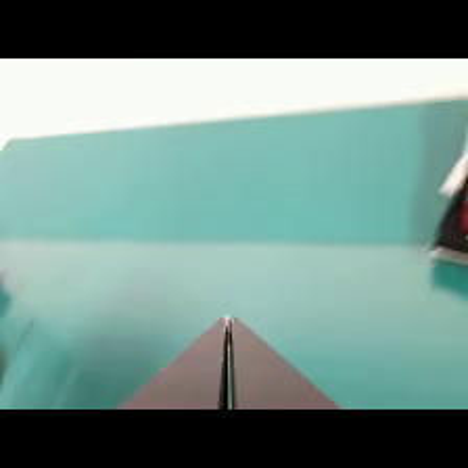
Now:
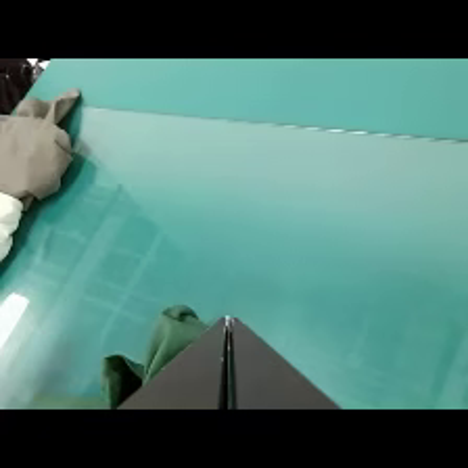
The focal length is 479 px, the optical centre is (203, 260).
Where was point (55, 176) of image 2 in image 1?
out of view
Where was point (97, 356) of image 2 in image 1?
out of view
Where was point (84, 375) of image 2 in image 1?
out of view
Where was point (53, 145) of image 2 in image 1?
out of view
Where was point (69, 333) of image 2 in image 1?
out of view
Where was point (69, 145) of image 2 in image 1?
out of view
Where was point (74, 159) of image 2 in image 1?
out of view
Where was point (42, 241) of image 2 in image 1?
out of view
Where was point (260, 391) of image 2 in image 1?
on the gripper
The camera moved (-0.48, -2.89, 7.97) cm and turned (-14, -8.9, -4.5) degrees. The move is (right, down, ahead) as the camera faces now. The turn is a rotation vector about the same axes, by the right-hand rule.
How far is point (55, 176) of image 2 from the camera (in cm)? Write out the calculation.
In image 1: out of view, so can't triangulate
Depth by eye ≈ 80.9 cm
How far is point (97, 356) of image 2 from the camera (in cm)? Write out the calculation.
In image 1: out of view, so can't triangulate
Depth by eye ≈ 63.0 cm
